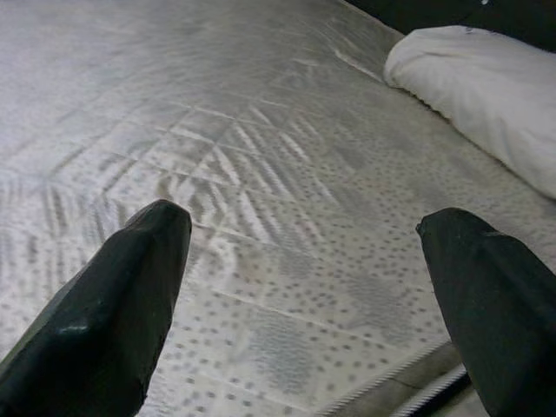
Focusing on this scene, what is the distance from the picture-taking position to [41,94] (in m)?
0.74

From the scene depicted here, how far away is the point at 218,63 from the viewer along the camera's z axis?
3.089 feet

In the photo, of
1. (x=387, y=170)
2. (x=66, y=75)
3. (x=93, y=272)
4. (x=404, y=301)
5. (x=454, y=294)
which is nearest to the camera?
(x=93, y=272)

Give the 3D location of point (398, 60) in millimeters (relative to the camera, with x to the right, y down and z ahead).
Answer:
(314, -385, 932)

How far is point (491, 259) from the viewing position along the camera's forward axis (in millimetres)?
73

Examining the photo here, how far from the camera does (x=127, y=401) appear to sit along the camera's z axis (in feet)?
0.22

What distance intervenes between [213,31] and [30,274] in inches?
35.76

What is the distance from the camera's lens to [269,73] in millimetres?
939

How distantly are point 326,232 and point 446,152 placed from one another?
1.313ft

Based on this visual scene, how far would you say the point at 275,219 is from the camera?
571 millimetres

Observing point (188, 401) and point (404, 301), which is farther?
point (404, 301)

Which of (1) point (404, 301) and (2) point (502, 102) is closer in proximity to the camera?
(1) point (404, 301)

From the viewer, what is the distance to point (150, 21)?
109.0 centimetres

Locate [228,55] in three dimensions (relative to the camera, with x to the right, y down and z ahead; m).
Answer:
(-0.146, -0.423, 0.989)

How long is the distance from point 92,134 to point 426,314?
65.3cm

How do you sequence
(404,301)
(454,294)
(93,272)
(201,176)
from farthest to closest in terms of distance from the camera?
1. (201,176)
2. (404,301)
3. (454,294)
4. (93,272)

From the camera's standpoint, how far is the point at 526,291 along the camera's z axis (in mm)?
64

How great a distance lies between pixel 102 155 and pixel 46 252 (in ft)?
0.70

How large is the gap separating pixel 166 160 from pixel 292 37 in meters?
0.72

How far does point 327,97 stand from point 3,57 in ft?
2.53

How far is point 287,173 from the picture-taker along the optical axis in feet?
2.15

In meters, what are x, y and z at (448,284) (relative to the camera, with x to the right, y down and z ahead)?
(0.043, 0.020, 0.089)

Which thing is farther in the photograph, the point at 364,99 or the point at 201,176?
the point at 364,99
